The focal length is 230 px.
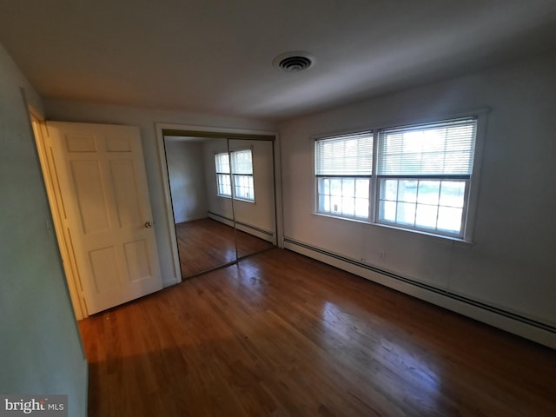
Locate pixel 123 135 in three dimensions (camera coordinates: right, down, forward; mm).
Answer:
(-1705, -802, 2492)

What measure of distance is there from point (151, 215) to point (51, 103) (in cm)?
141

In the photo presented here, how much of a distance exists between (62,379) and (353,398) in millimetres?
1756

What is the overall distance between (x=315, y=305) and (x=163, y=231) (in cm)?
213

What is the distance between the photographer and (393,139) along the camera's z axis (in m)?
2.57

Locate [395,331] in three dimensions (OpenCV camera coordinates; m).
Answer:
(1.12, 1.17, 2.14)

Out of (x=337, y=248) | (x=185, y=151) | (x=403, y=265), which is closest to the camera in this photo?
(x=403, y=265)

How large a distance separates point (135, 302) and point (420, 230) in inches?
135

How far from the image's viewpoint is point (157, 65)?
1.60m

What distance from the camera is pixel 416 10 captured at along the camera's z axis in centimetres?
112

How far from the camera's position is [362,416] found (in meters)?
1.44

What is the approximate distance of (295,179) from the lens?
3.81 meters

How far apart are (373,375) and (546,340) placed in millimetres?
1530

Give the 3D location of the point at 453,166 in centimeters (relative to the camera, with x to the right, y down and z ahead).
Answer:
(170, -41, 218)

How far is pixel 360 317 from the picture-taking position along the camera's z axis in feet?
7.67

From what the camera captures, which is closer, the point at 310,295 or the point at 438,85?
the point at 438,85

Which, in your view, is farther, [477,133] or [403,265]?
[403,265]

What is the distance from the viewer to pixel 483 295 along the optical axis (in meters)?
2.16

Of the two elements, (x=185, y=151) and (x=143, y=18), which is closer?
(x=143, y=18)

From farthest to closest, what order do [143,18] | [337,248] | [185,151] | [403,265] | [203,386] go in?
[185,151] > [337,248] > [403,265] > [203,386] > [143,18]

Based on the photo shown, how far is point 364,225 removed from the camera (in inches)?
118

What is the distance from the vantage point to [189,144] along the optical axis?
203 inches

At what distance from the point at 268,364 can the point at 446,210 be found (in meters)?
2.25
